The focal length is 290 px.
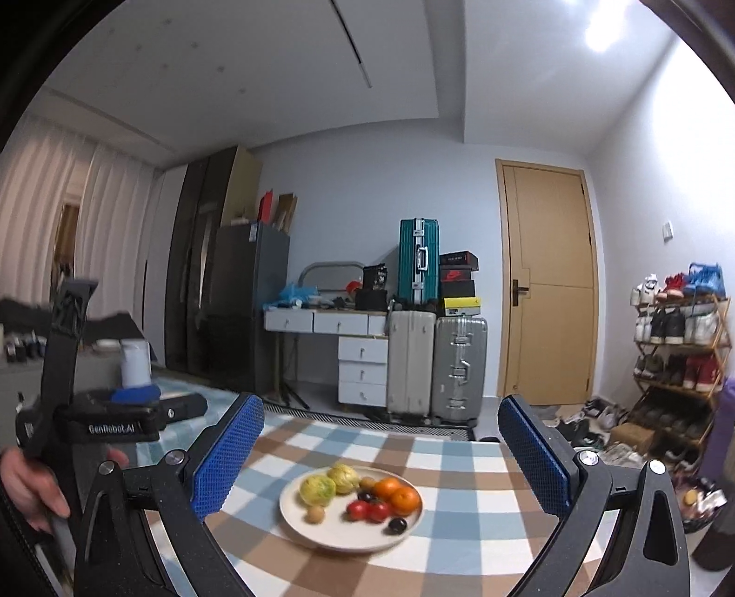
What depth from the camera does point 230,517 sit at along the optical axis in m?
0.271

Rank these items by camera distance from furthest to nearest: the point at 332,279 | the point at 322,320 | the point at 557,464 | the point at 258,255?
the point at 332,279, the point at 258,255, the point at 322,320, the point at 557,464

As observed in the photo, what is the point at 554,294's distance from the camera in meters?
2.092

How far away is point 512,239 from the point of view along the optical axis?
2.214 meters

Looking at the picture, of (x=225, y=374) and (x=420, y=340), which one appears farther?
(x=225, y=374)

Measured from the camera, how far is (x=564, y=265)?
2.082 m

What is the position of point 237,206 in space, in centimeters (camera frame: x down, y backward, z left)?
(-94.4, -256.5, 131.7)

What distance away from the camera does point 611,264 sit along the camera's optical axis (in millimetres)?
1830

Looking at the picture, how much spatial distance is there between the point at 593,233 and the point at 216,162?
3833 mm

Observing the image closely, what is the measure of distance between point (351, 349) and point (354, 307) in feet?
1.230

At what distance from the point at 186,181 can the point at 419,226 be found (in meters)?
2.656

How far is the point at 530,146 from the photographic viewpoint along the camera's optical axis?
219.7 centimetres

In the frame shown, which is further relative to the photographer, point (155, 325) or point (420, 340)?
point (155, 325)

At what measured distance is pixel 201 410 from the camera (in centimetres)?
18.4

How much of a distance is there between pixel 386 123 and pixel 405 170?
0.646 metres

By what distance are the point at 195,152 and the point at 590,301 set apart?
4471 mm

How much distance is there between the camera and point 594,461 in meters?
0.053

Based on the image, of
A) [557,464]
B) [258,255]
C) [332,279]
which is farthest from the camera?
[332,279]

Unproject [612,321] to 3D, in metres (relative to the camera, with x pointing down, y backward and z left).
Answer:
(0.160, -1.784, -2.114)

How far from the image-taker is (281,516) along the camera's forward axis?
296 mm

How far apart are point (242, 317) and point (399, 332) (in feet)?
4.158

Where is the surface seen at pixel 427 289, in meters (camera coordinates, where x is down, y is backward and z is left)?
(-0.061, -1.927, -0.411)

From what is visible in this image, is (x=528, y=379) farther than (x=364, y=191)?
No
